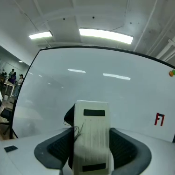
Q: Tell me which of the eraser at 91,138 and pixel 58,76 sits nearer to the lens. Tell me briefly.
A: The eraser at 91,138 is closer.
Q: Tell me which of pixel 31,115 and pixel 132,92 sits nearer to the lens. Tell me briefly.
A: Pixel 132,92 is closer.
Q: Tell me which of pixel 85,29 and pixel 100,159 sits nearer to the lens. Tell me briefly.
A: Pixel 100,159 is closer.
